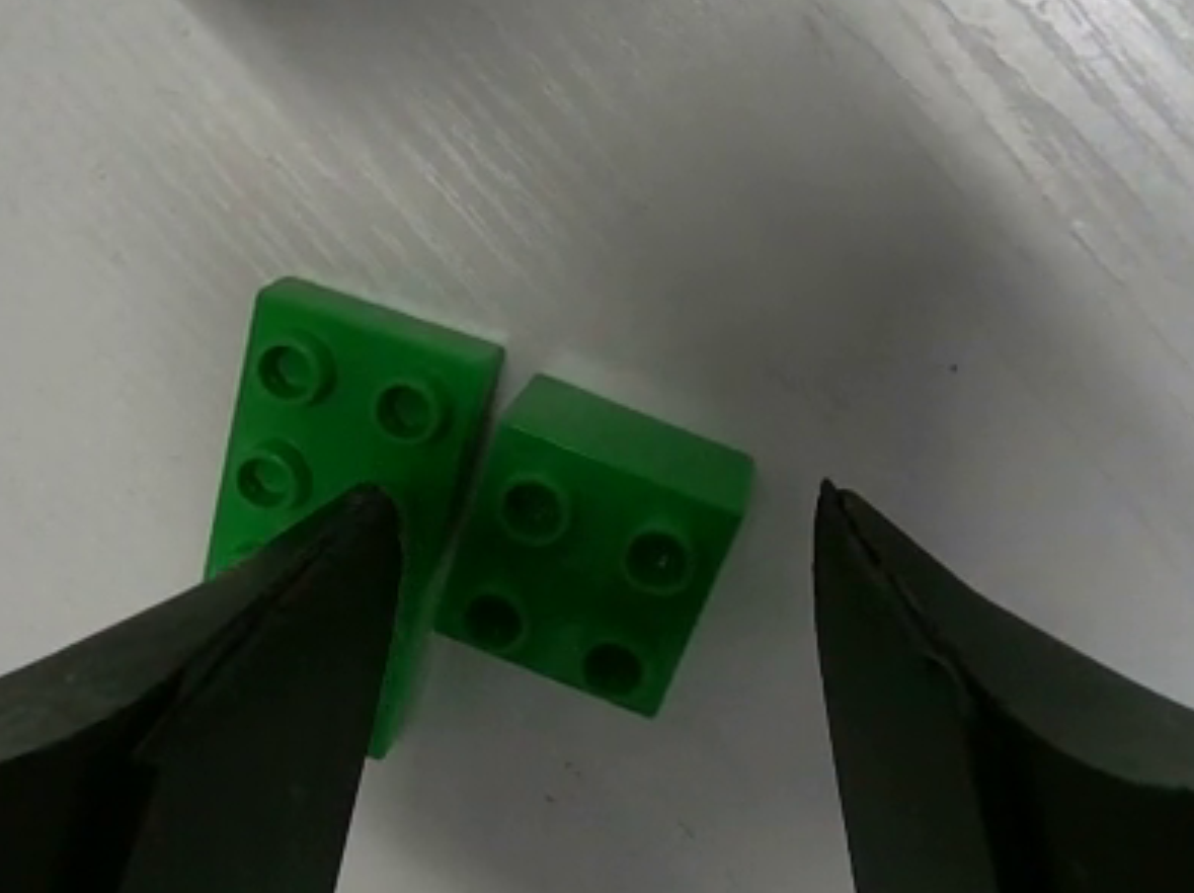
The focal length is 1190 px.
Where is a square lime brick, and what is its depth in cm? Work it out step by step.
Location: (603, 517)
Edges: (540, 673), (643, 414)
Span in the image = sqrt((643 - 540)^2 + (673 - 414)^2) = 279 px
True span: about 3.5 cm
Depth = focal length * true span / span in the image = 1190 * 3.5 / 279 = 14.9 cm
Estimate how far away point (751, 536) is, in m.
0.16
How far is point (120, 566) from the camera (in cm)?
17.9
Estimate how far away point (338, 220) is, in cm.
15.8
